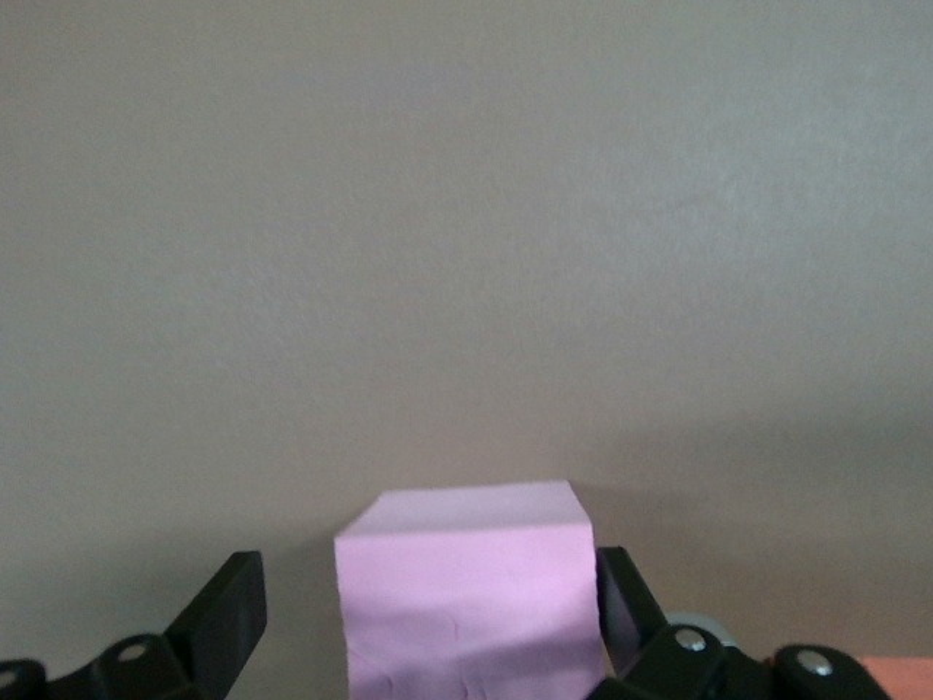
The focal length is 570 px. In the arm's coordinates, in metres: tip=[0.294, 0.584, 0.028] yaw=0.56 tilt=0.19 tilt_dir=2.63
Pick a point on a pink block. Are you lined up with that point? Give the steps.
Pink block: at (468, 584)
Where the gripper would land: (432, 557)
Error right in the picture ≈ 0.012 m
Error up in the picture ≈ 0.003 m
Picture right, in the arm's axes = (cos(yaw), sin(yaw)) = (cos(0.56), sin(0.56)) = (0.847, 0.531)
Picture up, in the arm's axes = (-sin(yaw), cos(yaw)) = (-0.531, 0.847)
Move = error right · picture right + error up · picture up = 0.012 · (0.847, 0.531) + 0.003 · (-0.531, 0.847) = (0.009, 0.009) m
Target = tip + move = (0.294, 0.584) + (0.009, 0.009) = (0.303, 0.593) m
Length of the move = √(0.009² + 0.009²) = 0.013 m
Lined up (within 0.02 m)? 0.013 < 0.02, so yes
